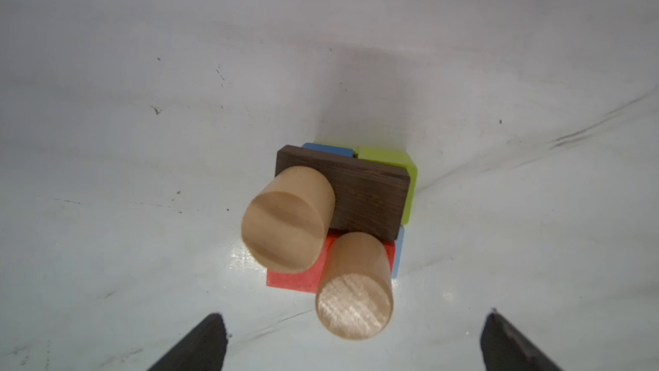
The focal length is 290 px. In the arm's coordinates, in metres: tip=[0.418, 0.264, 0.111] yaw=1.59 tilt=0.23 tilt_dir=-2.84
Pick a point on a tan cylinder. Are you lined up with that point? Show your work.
Tan cylinder: at (287, 218)
Going straight down, the gripper lands at: (351, 305)
Error right in the image ≈ -0.022 m
Error up in the image ≈ 0.031 m
Image right, in the arm's axes = (cos(yaw), sin(yaw)) = (cos(1.59), sin(1.59)) = (-0.019, 1.000)
Image up, in the arm's axes = (-sin(yaw), cos(yaw)) = (-1.000, -0.019)
Move = error right × image right + error up × image up = -0.022 × (-0.019, 1.000) + 0.031 × (-1.000, -0.019) = (-0.031, -0.023) m
Goal = tip + move = (0.418, 0.264) + (-0.031, -0.023) = (0.387, 0.241) m
Distance to move = √((-0.031)² + (-0.023)²) = 0.039 m
Lined up (within 0.02 m)? 0.039 ≥ 0.02, so no
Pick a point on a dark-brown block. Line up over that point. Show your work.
Dark-brown block: at (368, 185)
Going straight down, the gripper lands at: (351, 305)
Error right in the image ≈ 0.006 m
Error up in the image ≈ 0.034 m
Image right, in the arm's axes = (cos(yaw), sin(yaw)) = (cos(1.59), sin(1.59)) = (-0.019, 1.000)
Image up, in the arm's axes = (-sin(yaw), cos(yaw)) = (-1.000, -0.019)
Move = error right × image right + error up × image up = 0.006 × (-0.019, 1.000) + 0.034 × (-1.000, -0.019) = (-0.034, 0.005) m
Goal = tip + move = (0.418, 0.264) + (-0.034, 0.005) = (0.384, 0.269) m
Distance to move = √((-0.034)² + 0.005²) = 0.034 m
Lined up to begin with (within 0.02 m)? 0.034 ≥ 0.02, so no
